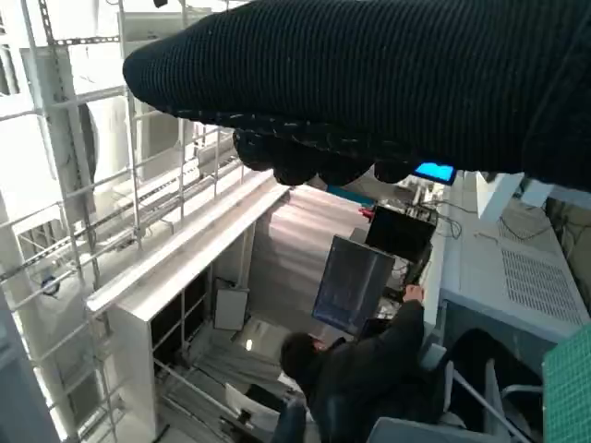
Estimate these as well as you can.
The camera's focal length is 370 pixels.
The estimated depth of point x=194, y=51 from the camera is 7.3cm.
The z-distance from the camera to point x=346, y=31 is 6.0cm.
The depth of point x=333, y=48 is 6.1cm.
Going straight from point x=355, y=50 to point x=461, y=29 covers 1.6cm.
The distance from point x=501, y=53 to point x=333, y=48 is 2.5cm.
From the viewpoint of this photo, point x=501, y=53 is 5.2cm away.
